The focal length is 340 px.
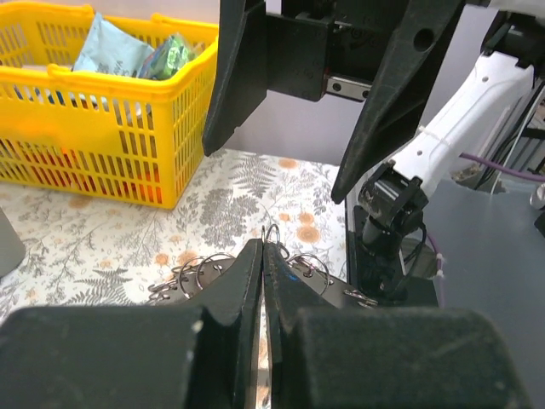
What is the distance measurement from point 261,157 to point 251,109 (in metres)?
0.533

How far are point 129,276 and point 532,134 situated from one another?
106.7 cm

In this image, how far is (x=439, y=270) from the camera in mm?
528

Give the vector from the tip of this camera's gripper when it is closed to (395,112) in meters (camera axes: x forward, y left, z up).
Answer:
(0.018, -0.066, 0.066)

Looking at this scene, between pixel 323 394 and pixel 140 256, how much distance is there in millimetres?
518

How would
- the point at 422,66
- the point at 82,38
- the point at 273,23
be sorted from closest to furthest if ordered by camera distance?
the point at 422,66 → the point at 273,23 → the point at 82,38

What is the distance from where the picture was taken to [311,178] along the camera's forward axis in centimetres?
69.8

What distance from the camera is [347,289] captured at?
0.479 metres

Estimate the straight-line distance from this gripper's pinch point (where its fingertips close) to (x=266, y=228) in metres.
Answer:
0.426

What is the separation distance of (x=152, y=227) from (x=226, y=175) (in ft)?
0.648

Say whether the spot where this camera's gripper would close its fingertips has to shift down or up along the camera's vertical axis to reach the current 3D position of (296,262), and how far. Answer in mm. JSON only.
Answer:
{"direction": "down", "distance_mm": 66}

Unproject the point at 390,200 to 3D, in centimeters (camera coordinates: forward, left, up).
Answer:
(44.6, -16.7, 0.9)

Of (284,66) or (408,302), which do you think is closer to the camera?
(284,66)

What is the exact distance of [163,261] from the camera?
50.2cm

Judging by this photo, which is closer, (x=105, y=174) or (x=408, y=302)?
(x=408, y=302)

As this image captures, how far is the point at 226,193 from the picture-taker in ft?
2.090

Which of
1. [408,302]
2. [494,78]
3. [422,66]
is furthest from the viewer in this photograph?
[408,302]

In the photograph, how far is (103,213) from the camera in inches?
22.46

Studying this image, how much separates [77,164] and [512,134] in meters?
0.799

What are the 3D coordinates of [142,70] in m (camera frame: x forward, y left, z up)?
(0.606, 0.225, 0.250)

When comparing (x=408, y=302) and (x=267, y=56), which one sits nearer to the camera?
(x=267, y=56)

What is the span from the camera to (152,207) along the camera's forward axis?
0.592m

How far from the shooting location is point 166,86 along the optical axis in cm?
40.7

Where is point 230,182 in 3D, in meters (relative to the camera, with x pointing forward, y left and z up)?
(0.665, 0.070, 0.049)

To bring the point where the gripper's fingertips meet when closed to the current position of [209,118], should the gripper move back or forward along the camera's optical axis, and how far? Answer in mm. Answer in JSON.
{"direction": "forward", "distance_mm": 31}

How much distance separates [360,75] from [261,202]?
43.0 centimetres

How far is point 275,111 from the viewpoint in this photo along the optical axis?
73.4cm
